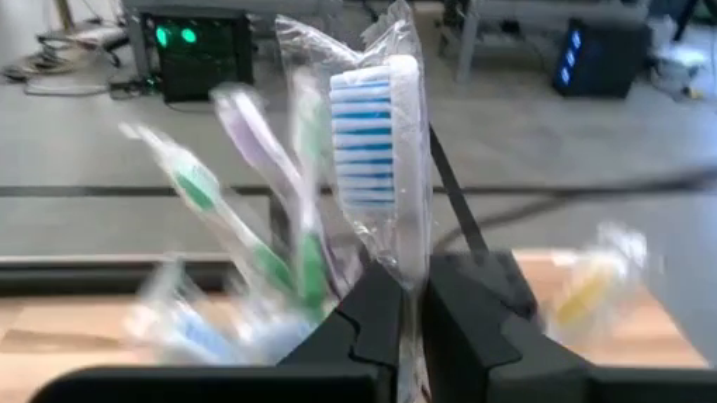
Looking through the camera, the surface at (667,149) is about 2.5 metres away.
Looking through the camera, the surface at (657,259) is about 1.7 metres away.
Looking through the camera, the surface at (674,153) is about 2.5 metres away.
